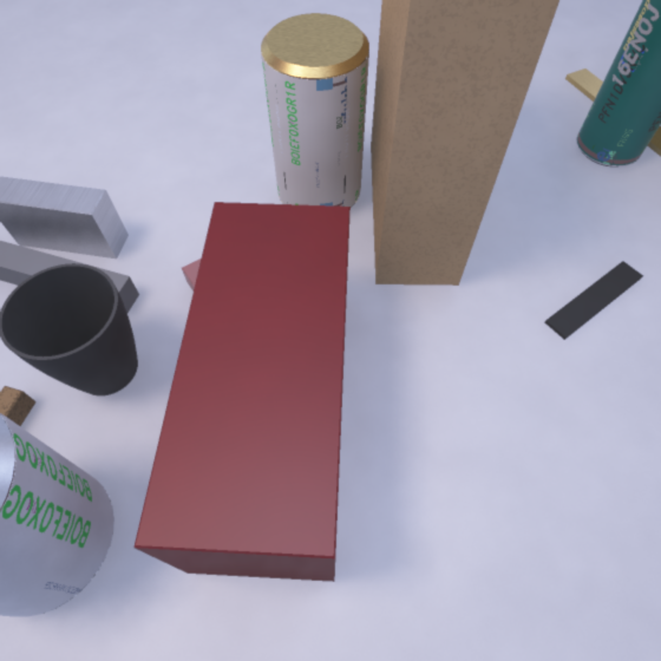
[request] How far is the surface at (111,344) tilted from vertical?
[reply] about 5 deg
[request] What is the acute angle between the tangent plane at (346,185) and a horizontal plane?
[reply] about 90 deg
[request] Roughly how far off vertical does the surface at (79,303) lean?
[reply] about 9 deg
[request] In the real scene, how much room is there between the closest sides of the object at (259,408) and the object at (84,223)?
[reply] about 0.10 metres
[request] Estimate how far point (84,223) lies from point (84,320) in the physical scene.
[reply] about 0.07 metres
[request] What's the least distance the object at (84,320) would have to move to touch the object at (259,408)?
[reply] about 0.04 metres
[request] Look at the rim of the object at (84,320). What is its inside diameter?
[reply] about 0.06 metres
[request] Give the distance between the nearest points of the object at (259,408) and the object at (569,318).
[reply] about 0.13 metres
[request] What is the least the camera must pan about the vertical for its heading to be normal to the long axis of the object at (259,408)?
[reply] about 87 deg
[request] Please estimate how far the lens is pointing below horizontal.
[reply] about 59 deg
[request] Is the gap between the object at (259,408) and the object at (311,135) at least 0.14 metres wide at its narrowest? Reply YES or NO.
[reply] NO
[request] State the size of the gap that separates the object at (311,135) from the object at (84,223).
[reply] about 0.12 metres
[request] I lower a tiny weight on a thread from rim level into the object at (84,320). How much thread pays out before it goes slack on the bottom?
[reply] about 0.06 metres
